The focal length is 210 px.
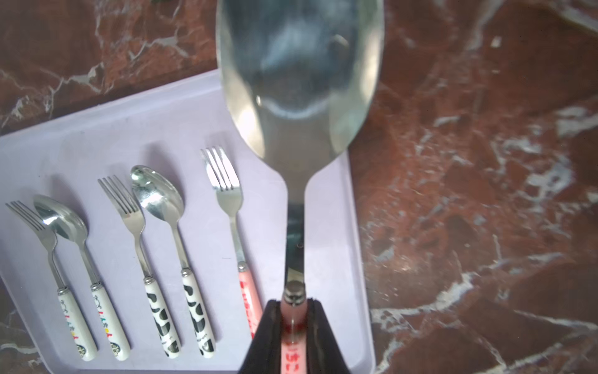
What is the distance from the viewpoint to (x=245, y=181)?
0.574 ft

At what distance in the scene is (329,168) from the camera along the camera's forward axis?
162mm

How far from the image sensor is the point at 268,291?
0.637 ft

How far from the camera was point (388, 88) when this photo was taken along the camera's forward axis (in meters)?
0.146

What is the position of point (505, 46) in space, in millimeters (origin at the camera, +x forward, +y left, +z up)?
(131, -133, 82)

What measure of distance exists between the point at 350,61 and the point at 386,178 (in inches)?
3.49

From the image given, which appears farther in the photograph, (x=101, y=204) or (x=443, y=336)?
(x=101, y=204)

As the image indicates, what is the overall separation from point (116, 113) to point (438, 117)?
10.11 inches

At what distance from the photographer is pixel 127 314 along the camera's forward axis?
232mm

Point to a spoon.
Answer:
[297, 80]

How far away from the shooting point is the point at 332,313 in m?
0.188

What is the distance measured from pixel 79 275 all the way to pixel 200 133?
0.710ft

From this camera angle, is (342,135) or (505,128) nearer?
(342,135)

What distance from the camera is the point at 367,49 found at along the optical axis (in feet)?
0.319

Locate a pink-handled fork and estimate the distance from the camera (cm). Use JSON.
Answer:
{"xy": [232, 207], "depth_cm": 18.2}

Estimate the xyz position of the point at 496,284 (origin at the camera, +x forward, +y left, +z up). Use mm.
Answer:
(162, -158, -70)

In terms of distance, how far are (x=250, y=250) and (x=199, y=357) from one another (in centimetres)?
14.0

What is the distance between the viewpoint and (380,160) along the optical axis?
0.157 meters

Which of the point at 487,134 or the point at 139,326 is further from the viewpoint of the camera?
the point at 139,326
